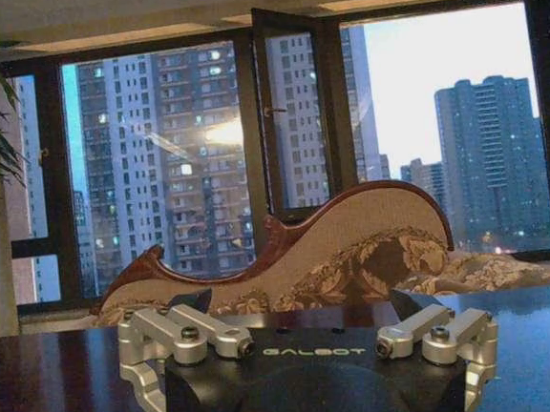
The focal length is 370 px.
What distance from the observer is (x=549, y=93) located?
2.321 m

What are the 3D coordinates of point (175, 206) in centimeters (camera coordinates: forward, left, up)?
(253.1, 66.9, -0.3)

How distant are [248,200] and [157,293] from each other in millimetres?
998

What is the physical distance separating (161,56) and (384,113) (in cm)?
154.1

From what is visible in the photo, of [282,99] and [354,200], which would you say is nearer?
[354,200]

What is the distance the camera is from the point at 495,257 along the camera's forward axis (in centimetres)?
119.4

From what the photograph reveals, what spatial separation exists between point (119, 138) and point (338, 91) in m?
1.503

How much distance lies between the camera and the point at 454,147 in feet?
7.842

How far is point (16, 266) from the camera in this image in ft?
8.450

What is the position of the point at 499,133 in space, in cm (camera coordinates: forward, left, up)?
(237.3, -145.8, 47.4)

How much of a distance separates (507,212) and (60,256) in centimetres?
298.4

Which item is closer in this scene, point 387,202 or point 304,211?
point 387,202

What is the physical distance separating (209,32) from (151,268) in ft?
5.410

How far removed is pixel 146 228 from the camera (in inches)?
100.05

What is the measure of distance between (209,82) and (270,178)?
837mm

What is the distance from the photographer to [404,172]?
94.62 inches

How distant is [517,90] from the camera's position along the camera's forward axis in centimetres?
237.3

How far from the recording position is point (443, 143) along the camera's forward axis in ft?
7.857

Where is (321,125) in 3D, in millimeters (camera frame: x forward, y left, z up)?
(2417, -302, 523)

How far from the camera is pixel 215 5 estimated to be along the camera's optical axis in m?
2.218

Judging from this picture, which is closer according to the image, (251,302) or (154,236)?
(251,302)
